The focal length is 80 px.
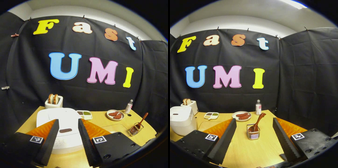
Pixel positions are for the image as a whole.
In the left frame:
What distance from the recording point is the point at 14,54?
49.0cm

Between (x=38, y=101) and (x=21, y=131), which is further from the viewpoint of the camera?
(x=38, y=101)

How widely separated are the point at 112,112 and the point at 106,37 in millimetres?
975

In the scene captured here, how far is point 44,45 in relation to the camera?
611 millimetres

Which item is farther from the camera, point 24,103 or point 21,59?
point 24,103

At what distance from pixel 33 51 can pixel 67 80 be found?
20.87 inches

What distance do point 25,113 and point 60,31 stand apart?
1.221m

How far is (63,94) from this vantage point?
745mm

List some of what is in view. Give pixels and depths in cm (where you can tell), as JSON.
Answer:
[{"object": "dark oval button", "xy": [65, 130]}, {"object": "white toaster", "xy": [54, 106], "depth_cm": 51.6}]

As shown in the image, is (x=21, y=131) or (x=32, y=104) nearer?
(x=21, y=131)

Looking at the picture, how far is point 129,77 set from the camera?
84.3 centimetres

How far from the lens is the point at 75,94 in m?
0.773

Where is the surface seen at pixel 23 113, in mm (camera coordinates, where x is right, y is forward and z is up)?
(-734, 638, -432)

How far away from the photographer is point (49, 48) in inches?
24.98

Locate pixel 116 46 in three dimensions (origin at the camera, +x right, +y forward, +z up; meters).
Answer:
(0.425, 0.750, 0.506)

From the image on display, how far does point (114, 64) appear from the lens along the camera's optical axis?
2.590 feet

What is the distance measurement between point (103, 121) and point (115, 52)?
84.7 cm

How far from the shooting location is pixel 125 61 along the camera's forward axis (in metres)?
0.793
